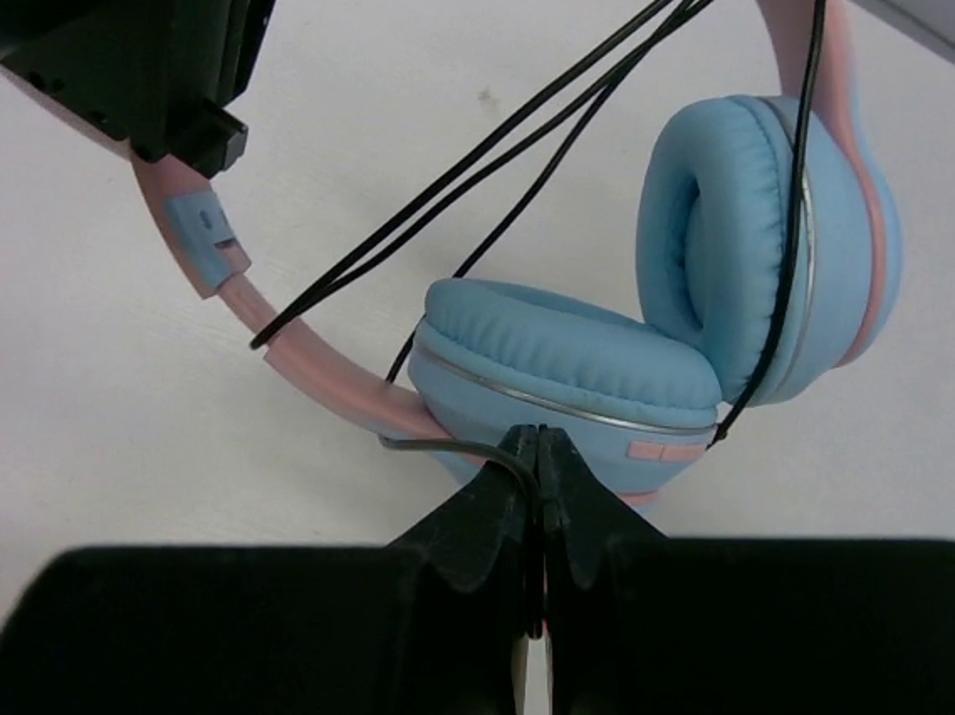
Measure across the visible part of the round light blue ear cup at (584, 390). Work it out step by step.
Actual size ≈ 8.4 cm
Endpoints: (417, 334), (711, 434)
Apparent size = sqrt((711 - 417)^2 + (434 - 334)^2) = 311 px
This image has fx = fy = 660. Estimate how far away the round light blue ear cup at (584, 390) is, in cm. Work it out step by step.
Distance from the camera = focal length * actual size / apparent size = 660 * 8.4 / 311 = 17.8 cm
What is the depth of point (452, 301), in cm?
17.6
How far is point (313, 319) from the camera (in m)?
0.419
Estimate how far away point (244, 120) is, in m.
0.430
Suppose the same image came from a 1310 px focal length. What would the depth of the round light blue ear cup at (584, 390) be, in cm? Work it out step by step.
Distance from the camera = focal length * actual size / apparent size = 1310 * 8.4 / 311 = 35.4 cm
